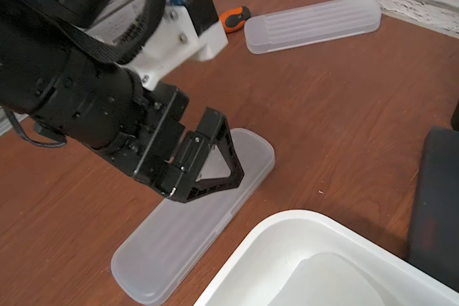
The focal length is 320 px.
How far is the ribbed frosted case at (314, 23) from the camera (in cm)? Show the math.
True size ≈ 22.5 cm
Edges: (245, 38), (381, 10)
Apparent size = √((381 - 245)² + (38 - 10)²) = 139 px
Depth = focal length × true size / apparent size = 320 × 22.5 / 139 = 51.8 cm
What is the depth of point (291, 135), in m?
0.413
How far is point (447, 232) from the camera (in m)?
0.299
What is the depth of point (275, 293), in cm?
28.4
